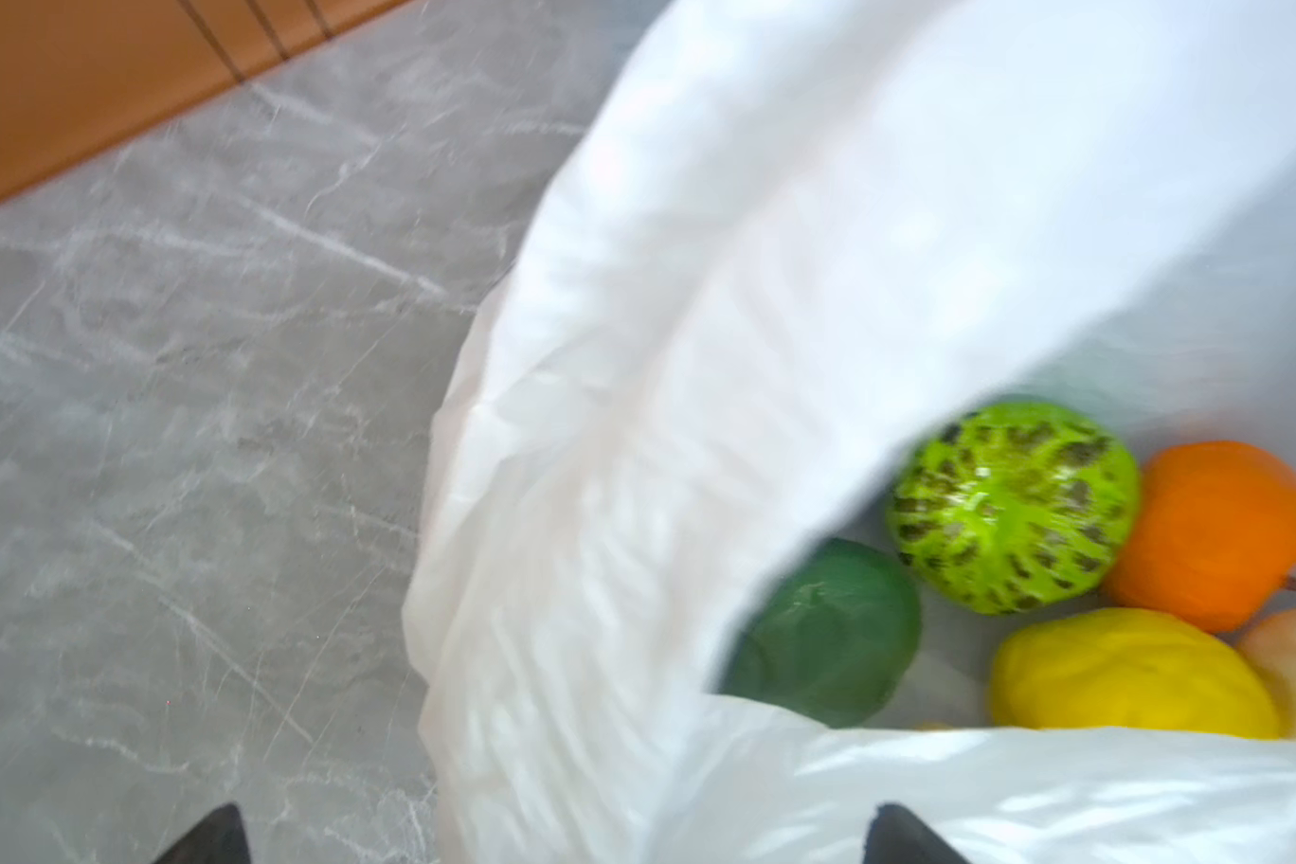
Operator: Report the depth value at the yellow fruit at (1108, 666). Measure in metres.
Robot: 0.195
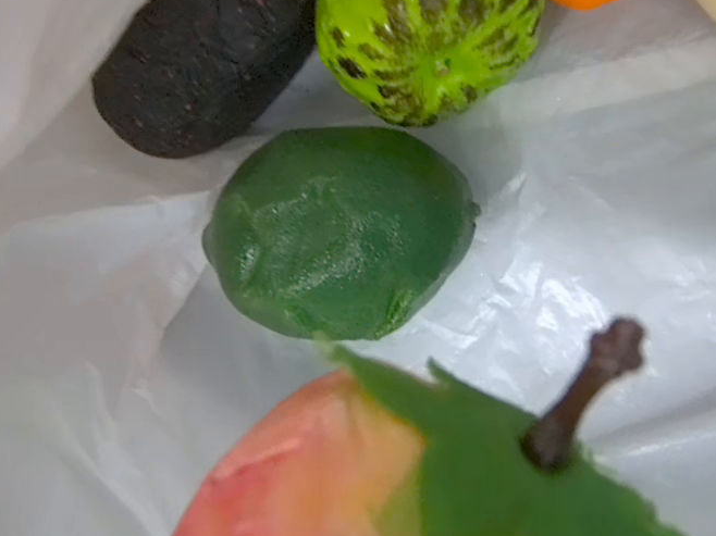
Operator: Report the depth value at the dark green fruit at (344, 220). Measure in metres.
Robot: 0.215
